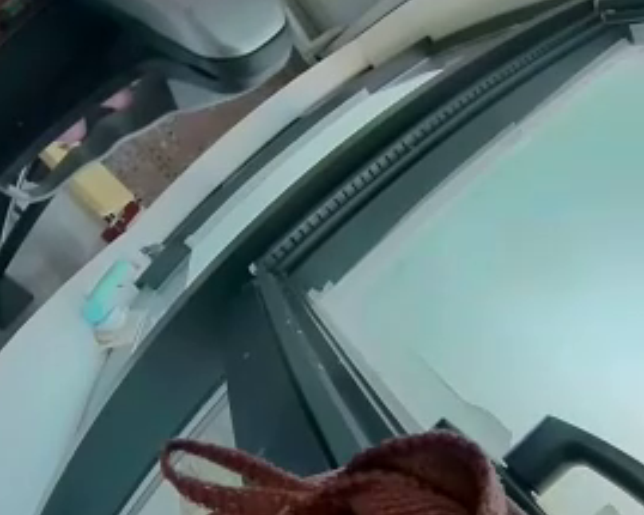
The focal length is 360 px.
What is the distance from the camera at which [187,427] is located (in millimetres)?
537

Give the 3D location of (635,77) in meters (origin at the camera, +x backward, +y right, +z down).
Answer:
(-0.397, 0.420, -0.304)

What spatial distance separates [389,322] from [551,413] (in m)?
0.197

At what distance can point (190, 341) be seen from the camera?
20.20 inches

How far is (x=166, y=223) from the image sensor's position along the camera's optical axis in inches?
113.05

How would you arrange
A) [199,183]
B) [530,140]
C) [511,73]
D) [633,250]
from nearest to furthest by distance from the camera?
[633,250] < [530,140] < [511,73] < [199,183]

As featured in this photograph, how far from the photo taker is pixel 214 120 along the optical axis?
3.538 metres

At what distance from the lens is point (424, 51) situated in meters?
2.062

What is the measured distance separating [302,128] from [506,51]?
169.6cm

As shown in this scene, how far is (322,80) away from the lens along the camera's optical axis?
285.2 centimetres

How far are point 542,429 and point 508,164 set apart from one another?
1.252 feet

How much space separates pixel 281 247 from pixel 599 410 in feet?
1.357

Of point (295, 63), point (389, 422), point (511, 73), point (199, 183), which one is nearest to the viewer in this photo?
point (389, 422)

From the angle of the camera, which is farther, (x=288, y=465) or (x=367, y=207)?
(x=367, y=207)

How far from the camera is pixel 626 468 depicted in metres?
0.090

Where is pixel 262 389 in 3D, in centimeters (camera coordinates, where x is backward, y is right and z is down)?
(-28.5, -5.1, 10.1)

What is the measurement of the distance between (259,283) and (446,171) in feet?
0.955

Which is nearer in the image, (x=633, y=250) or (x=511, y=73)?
(x=633, y=250)

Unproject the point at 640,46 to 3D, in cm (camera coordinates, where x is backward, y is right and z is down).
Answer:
(-46.9, 51.1, -43.1)

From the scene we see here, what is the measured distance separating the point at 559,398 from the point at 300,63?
3.842 meters

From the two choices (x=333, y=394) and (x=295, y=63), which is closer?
(x=333, y=394)

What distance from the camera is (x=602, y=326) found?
17.9 centimetres

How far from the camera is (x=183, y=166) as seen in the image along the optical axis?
3.570 meters
